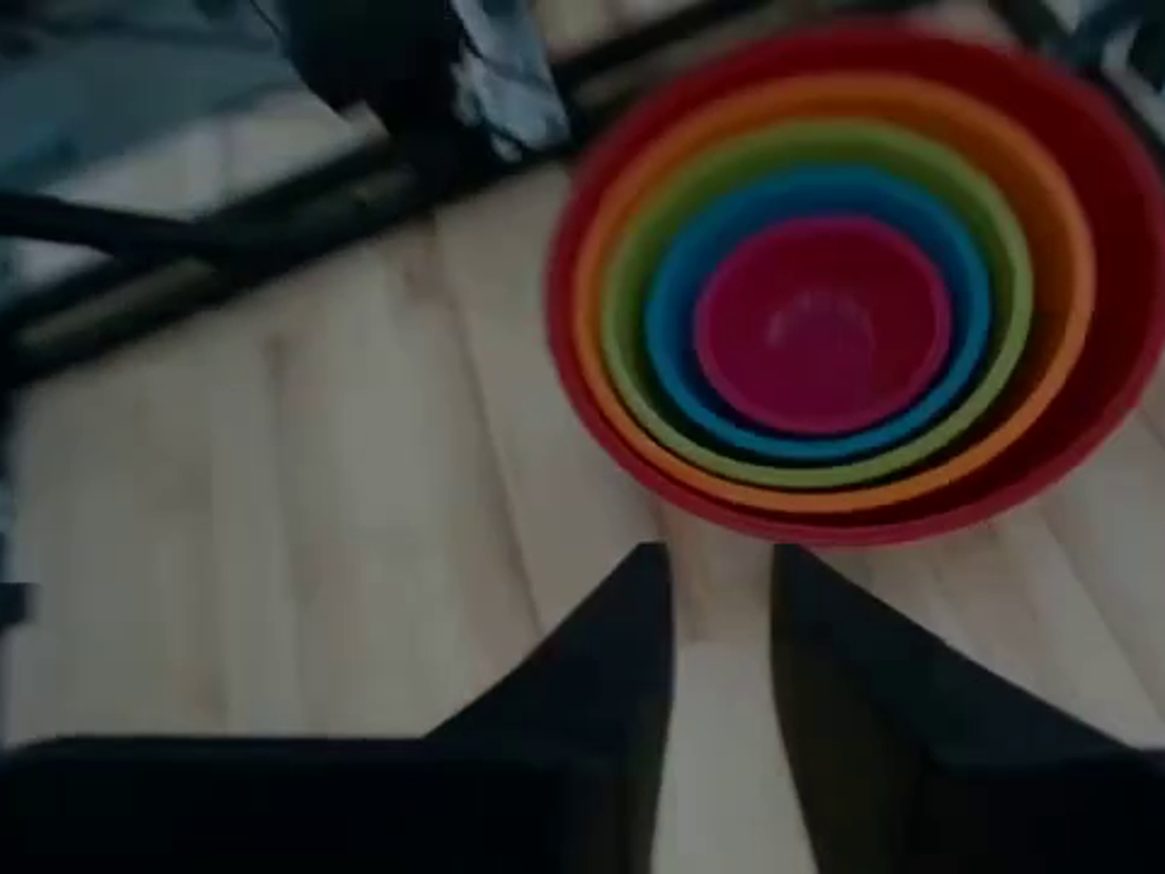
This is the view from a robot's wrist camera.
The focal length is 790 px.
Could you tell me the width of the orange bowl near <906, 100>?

approximately 20.3 cm

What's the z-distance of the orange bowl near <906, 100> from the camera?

approximately 35.5 cm

